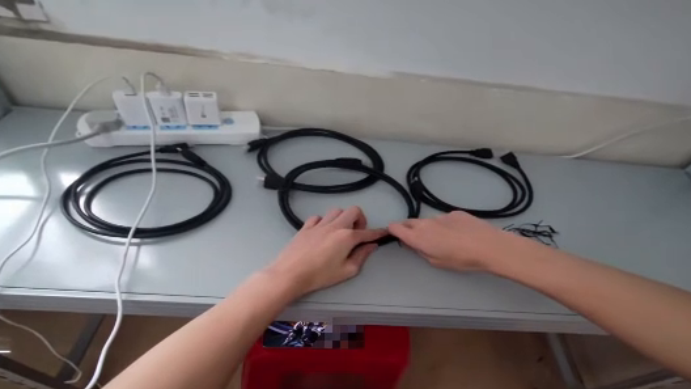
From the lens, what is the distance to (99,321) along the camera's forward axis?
948 mm

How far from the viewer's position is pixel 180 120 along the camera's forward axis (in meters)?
0.598

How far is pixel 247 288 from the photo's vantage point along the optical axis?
0.353 m

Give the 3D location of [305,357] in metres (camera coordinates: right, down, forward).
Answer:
(-0.067, 0.364, 0.662)

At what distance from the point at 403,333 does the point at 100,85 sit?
24.55 inches

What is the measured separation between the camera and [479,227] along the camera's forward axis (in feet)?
1.336

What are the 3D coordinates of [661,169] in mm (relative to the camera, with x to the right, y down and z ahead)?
(554, -55, 718)

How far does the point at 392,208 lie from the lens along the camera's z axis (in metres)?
0.535

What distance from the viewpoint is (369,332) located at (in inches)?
25.09

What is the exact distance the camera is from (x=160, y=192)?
525mm

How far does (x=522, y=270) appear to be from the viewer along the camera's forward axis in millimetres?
350

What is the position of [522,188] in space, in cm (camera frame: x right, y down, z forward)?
(25.9, -0.9, 60.4)

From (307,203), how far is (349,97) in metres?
0.245

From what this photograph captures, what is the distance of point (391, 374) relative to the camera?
0.710 metres
